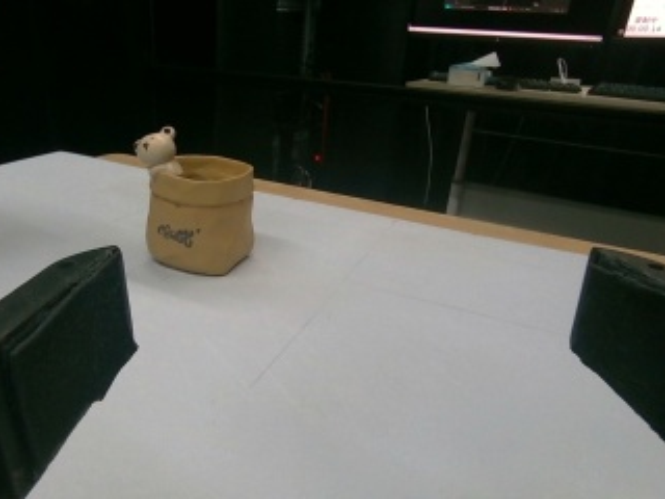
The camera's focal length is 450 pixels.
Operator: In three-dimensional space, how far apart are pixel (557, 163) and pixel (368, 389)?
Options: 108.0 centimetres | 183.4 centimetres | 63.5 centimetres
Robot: 183.4 centimetres
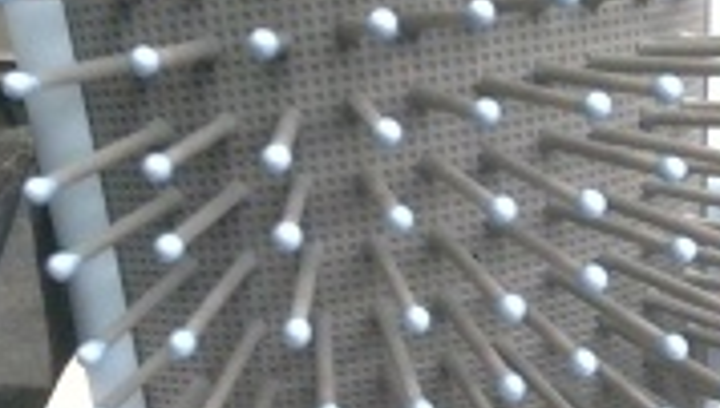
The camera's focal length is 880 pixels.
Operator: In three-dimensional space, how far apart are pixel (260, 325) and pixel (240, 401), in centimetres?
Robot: 0.9 centimetres
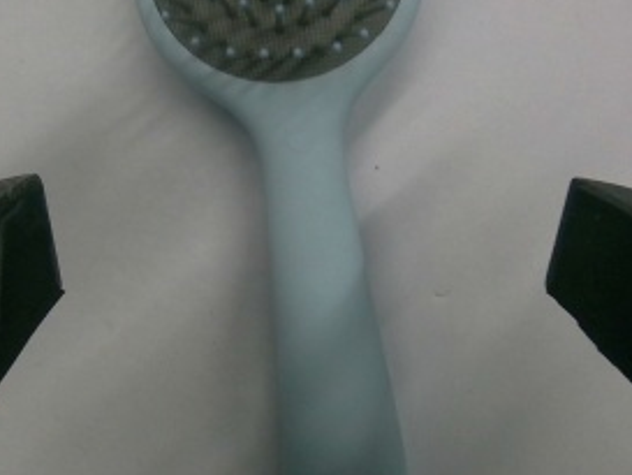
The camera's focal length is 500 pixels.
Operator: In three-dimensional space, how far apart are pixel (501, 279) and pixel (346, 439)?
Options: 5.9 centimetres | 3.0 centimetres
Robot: 5.9 centimetres
